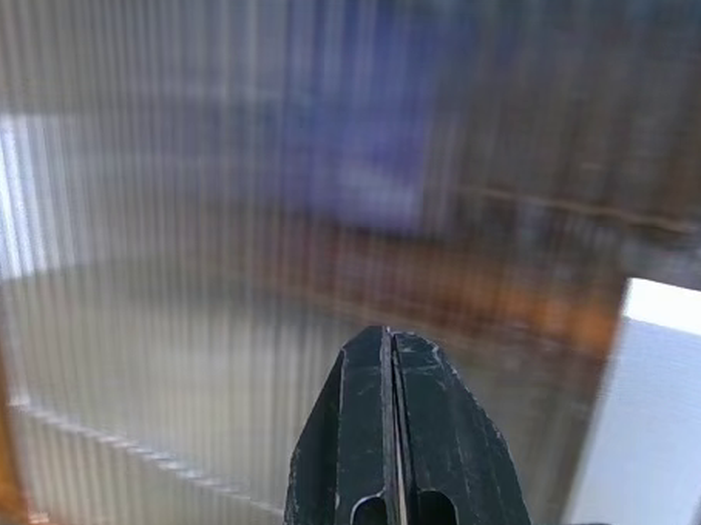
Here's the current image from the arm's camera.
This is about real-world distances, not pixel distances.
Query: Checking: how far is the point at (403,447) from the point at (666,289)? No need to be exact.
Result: 9 cm
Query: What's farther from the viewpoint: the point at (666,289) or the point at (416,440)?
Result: the point at (666,289)
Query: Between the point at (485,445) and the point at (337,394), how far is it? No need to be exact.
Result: 2 cm
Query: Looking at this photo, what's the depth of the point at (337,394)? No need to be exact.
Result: 9 cm
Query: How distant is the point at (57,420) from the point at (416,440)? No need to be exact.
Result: 24 cm
